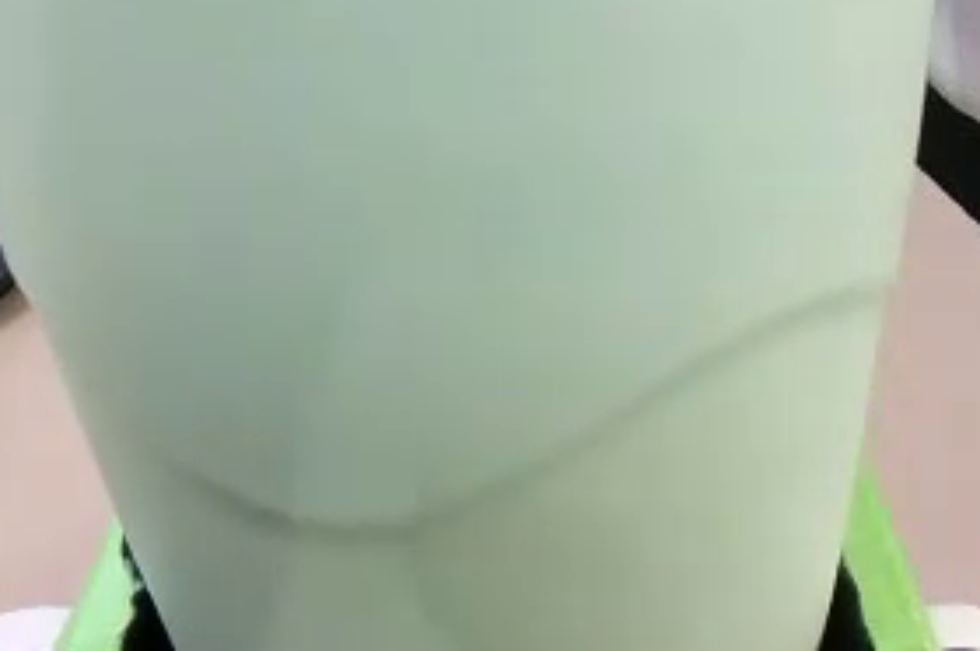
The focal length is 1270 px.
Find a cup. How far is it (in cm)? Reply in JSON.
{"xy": [428, 12], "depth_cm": 6.1}
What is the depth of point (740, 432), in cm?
8.2
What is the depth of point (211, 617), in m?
0.094
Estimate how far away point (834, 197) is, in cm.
7.7
